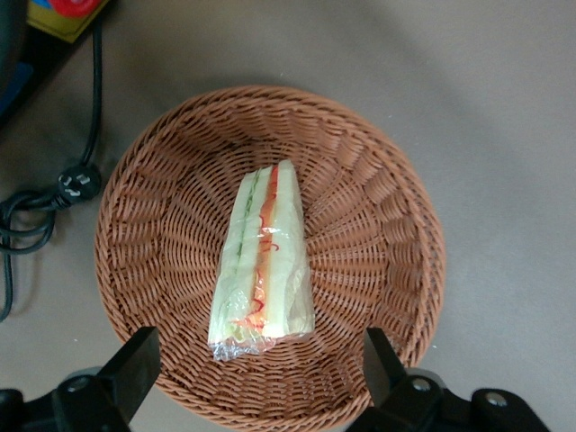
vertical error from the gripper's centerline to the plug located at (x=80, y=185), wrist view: 57 millimeters up
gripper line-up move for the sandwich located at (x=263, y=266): 5 millimeters to the left, 11 millimeters up
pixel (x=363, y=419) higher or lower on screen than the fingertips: lower
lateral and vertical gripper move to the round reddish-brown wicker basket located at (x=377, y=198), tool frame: 85 millimeters to the right, 49 millimeters up
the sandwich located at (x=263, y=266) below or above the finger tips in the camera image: above
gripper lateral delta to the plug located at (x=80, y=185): 189 millimeters to the left
